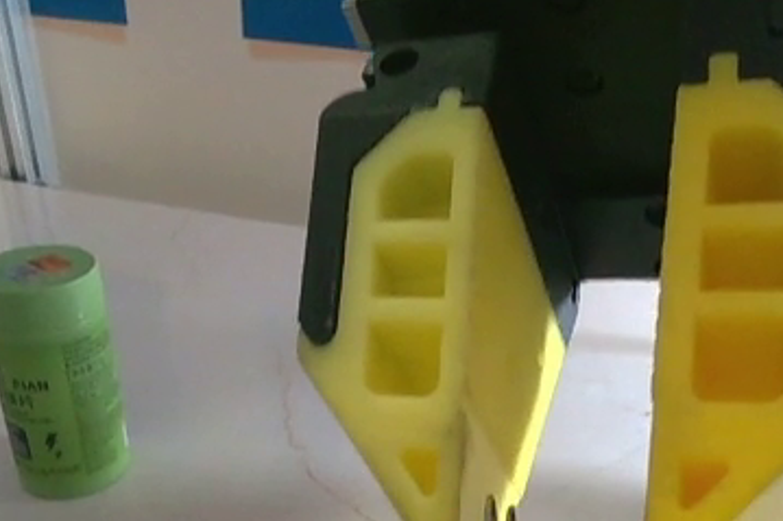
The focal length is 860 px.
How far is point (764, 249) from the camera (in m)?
0.100
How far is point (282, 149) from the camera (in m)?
0.761
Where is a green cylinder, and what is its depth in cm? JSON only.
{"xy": [42, 299], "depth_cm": 34.7}
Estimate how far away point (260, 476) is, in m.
0.415
